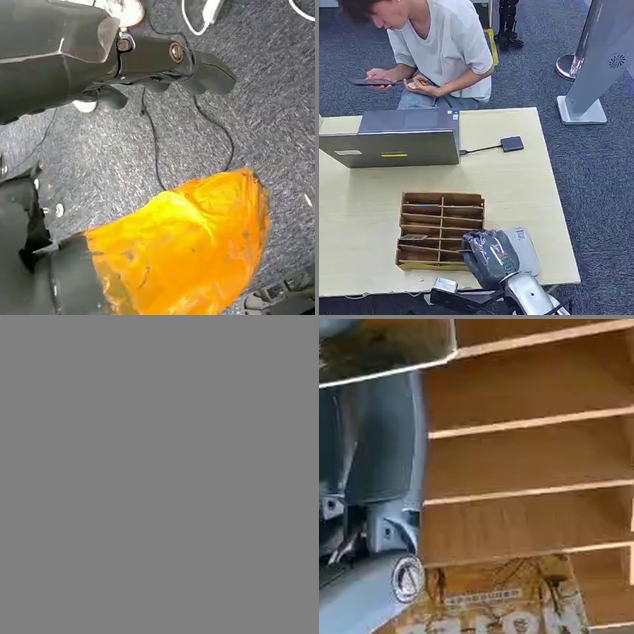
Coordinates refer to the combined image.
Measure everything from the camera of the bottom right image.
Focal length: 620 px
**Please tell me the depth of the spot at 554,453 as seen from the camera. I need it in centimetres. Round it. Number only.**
19

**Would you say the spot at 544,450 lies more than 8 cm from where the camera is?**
yes

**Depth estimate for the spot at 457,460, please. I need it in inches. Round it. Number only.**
8

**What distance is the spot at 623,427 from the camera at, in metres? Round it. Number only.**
0.19

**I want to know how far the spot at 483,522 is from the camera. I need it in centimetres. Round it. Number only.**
21

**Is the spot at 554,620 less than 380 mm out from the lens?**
yes

